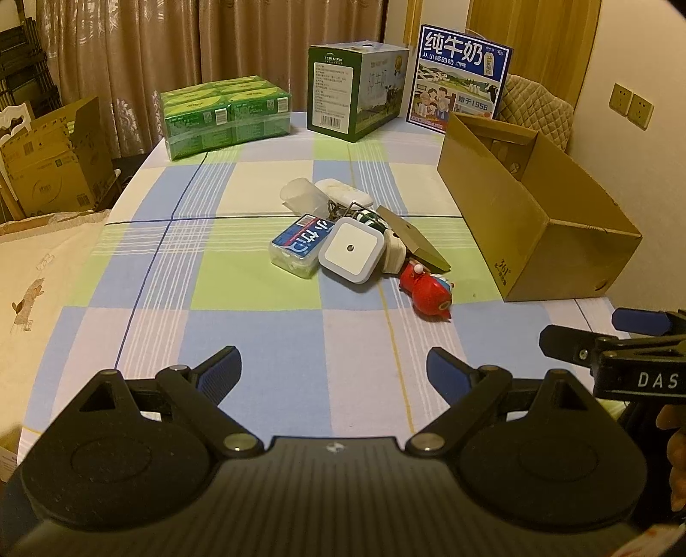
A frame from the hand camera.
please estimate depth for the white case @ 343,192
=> 457 mm.
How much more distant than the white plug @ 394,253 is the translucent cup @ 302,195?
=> 93 mm.
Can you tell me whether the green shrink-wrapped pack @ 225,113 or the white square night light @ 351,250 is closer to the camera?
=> The white square night light.
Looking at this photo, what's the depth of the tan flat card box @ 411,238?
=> 363 mm.
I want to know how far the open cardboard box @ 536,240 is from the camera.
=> 297 mm.
